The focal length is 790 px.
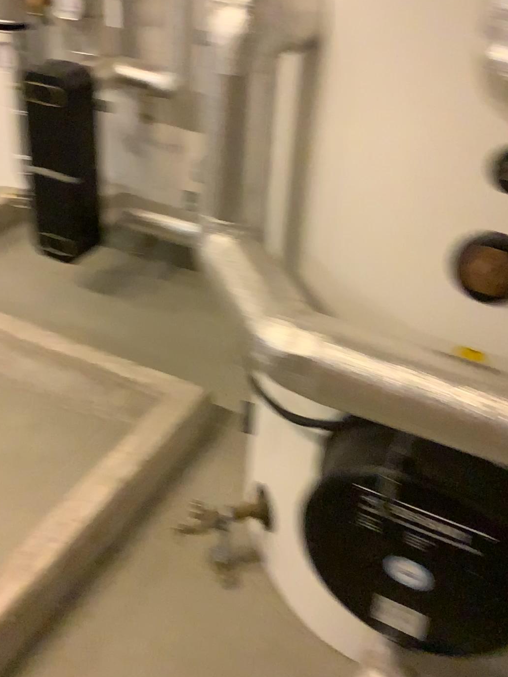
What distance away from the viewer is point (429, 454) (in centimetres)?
121

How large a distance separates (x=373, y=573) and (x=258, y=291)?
0.50 m

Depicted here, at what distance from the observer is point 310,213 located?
3.89 ft

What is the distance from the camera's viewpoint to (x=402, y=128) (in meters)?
1.07

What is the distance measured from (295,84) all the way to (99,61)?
5.05 ft

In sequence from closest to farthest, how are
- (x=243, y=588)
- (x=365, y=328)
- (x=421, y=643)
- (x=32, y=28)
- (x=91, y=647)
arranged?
(x=365, y=328), (x=421, y=643), (x=91, y=647), (x=243, y=588), (x=32, y=28)

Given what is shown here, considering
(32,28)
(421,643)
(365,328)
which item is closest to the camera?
(365,328)

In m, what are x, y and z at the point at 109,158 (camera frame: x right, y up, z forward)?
(-0.49, 0.62, 2.66)

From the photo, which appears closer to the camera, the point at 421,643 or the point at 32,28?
the point at 421,643

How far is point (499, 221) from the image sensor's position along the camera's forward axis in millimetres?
1057

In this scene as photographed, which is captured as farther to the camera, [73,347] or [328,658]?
[73,347]

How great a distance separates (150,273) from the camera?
286 centimetres

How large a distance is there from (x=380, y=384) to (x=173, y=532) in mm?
971

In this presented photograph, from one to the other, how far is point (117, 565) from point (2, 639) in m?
0.32

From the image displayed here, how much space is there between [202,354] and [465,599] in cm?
129

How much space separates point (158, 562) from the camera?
5.80ft

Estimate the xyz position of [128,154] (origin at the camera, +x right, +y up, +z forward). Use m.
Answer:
(-0.42, 0.62, 2.64)

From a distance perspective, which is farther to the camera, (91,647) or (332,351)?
(91,647)

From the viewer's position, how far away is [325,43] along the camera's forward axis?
1.06m

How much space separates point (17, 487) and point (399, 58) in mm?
1374

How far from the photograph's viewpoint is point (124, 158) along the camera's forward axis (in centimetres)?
265

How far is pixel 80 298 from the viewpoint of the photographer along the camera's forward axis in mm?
2633

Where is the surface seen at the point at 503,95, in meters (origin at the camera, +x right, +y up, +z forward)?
(0.30, 0.30, 0.95)
